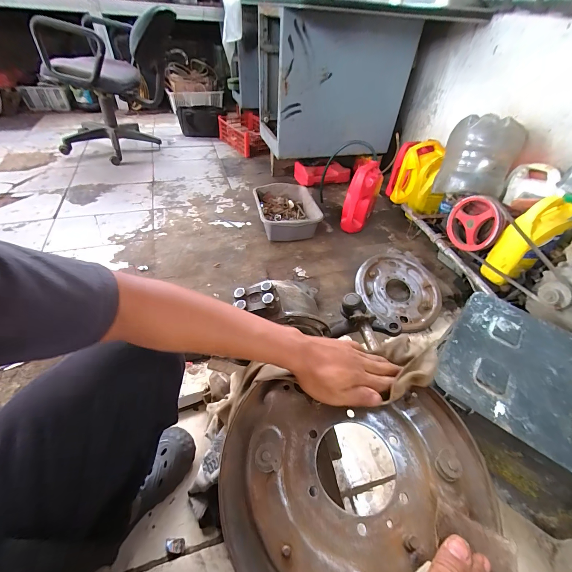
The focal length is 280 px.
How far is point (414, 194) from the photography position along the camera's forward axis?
4.090 ft

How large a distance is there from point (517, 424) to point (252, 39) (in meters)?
1.765

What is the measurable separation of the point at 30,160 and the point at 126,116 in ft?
2.173

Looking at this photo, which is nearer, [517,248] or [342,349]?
[342,349]

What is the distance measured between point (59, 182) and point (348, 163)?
1.501 meters

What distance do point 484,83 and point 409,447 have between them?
1.286 metres

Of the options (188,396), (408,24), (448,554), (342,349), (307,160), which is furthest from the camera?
(307,160)

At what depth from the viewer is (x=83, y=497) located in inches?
13.27

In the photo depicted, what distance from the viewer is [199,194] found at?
1.372 m

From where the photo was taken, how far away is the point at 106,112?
141.4 cm

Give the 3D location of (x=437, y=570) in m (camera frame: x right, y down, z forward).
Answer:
(0.121, 0.227, 0.226)

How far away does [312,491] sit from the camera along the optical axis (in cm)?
31.0

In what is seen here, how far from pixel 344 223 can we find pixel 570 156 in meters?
0.737

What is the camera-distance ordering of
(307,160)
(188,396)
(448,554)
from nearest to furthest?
(448,554) < (188,396) < (307,160)

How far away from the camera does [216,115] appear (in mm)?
1674

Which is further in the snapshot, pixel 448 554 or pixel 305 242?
pixel 305 242

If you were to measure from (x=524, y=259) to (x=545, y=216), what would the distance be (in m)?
0.128

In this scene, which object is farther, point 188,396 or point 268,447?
point 188,396

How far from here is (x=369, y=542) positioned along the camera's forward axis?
28.4 centimetres

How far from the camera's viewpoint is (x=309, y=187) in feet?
4.849

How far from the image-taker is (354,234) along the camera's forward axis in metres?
1.253

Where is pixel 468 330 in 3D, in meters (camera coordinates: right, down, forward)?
(0.426, 0.103, 0.659)

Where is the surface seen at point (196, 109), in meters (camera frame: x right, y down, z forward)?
(-0.529, -1.042, 1.674)
